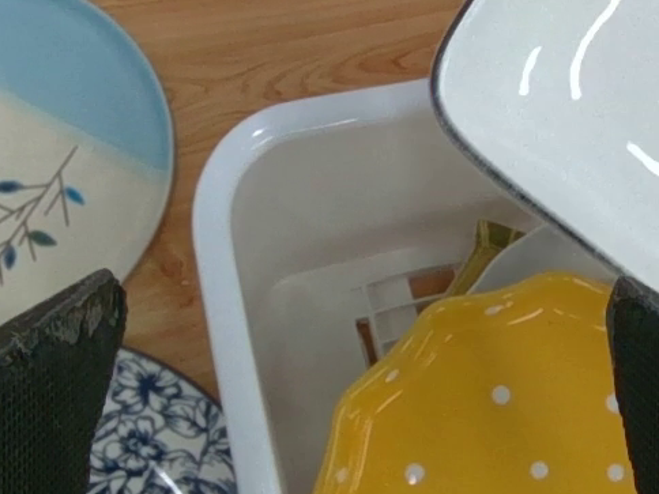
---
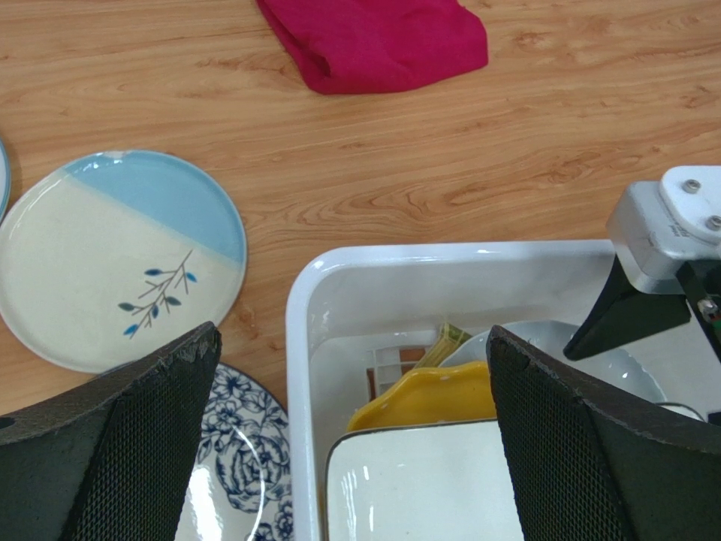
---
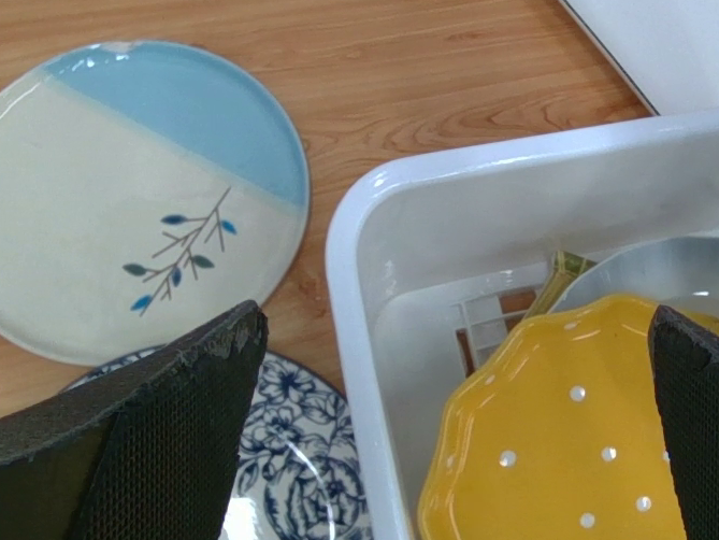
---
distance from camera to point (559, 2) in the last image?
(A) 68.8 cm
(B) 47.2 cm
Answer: (B) 47.2 cm
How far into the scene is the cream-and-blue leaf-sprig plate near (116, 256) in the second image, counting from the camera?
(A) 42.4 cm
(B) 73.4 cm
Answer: (A) 42.4 cm
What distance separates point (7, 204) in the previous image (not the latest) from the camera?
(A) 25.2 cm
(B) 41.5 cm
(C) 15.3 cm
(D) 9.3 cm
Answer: (B) 41.5 cm
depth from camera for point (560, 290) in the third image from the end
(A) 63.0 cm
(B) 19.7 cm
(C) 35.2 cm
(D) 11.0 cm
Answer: (C) 35.2 cm
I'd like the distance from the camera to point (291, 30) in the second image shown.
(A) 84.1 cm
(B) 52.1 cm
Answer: (B) 52.1 cm
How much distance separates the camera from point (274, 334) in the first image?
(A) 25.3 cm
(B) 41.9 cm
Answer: (B) 41.9 cm
